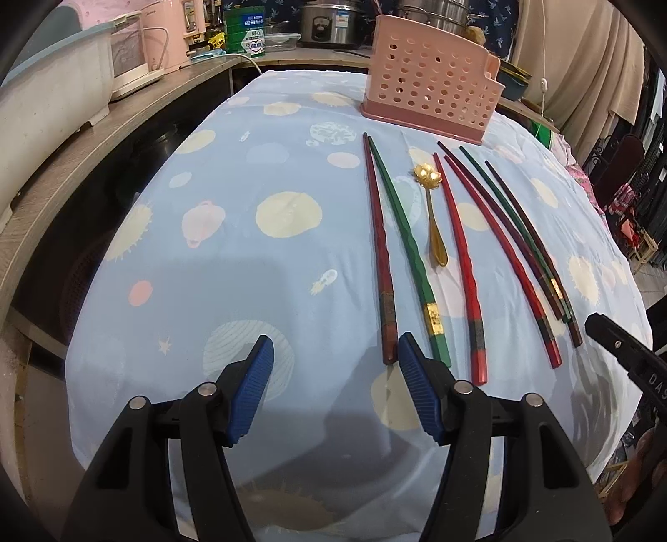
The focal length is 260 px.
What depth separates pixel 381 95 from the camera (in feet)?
0.872

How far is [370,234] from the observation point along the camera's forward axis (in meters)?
0.172

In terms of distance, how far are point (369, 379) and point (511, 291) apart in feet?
0.412

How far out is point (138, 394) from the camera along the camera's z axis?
0.321 feet

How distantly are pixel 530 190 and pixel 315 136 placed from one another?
27.2 cm

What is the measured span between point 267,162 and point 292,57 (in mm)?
591

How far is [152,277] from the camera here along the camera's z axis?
13.8 centimetres

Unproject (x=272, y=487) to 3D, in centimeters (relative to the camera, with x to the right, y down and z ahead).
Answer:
(-2.8, 9.9, 8.4)

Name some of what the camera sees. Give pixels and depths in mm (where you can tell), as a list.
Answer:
- wooden shelf (124, 121)
- pink perforated utensil basket (433, 91): 246 mm
- dark red chopstick (377, 249): 164 mm
- gold flower-bowl spoon (437, 247): 168 mm

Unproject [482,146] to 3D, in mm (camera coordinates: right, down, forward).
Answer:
(213, -179, 293)

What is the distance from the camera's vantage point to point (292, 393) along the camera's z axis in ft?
0.366

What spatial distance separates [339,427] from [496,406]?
7.1cm

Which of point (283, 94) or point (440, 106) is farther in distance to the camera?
point (283, 94)

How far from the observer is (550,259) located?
17.7cm

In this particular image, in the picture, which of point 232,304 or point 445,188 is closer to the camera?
point 232,304

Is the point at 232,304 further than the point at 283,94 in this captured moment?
No

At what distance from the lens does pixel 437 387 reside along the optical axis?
7.6 centimetres

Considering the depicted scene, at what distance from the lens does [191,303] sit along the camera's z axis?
0.433 ft
